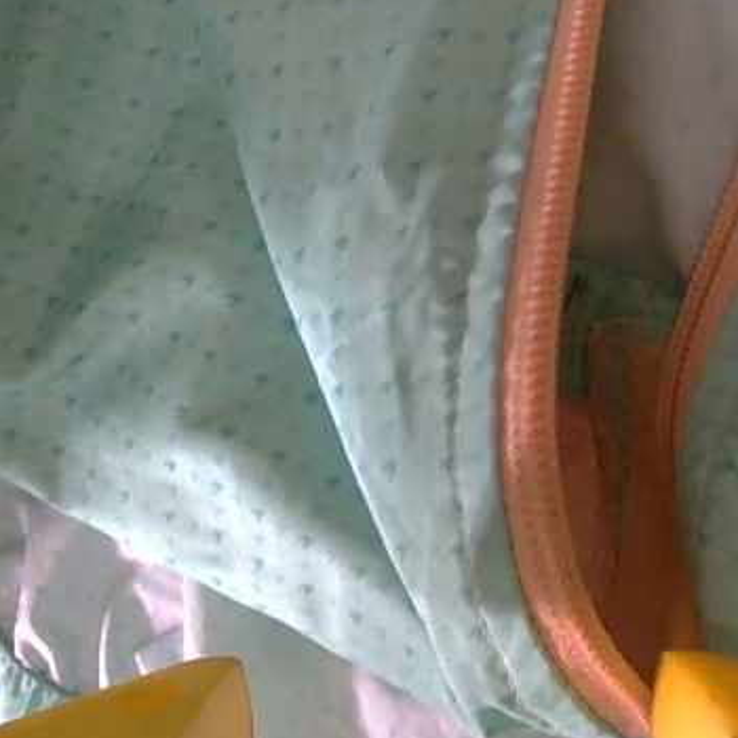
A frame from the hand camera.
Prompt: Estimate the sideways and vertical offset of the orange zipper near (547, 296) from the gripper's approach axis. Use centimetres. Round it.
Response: 1 right; 4 up

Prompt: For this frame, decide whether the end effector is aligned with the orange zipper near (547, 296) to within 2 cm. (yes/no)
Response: No

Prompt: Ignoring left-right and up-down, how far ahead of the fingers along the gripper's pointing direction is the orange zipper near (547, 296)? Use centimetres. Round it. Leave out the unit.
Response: 2

